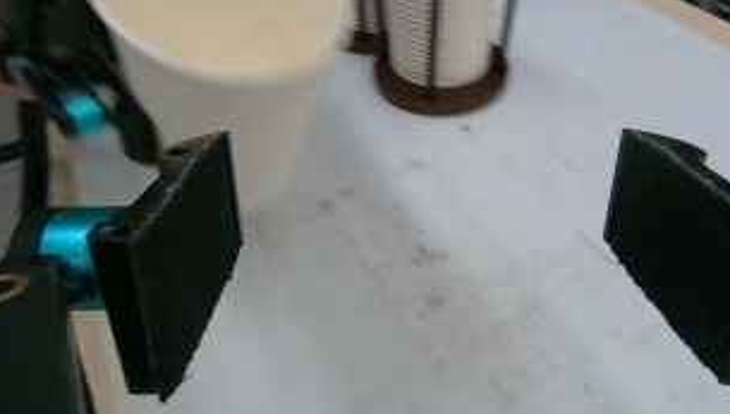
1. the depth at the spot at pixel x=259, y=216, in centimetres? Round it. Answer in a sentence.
In camera coordinates, the spot at pixel x=259, y=216 has a depth of 33 centimetres.
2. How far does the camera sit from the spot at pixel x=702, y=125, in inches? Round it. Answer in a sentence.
The camera is separated from the spot at pixel x=702, y=125 by 14 inches.
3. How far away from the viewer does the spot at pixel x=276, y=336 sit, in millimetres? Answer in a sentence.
The z-distance from the camera to the spot at pixel x=276, y=336 is 272 millimetres.
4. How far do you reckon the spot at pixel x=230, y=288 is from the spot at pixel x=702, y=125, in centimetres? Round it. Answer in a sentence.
The distance separating the spot at pixel x=230, y=288 and the spot at pixel x=702, y=125 is roughly 33 centimetres.
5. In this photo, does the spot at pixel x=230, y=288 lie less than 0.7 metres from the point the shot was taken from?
Yes
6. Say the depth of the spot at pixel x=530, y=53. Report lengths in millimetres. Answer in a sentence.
Measured from the camera, the spot at pixel x=530, y=53 is 431 millimetres away.
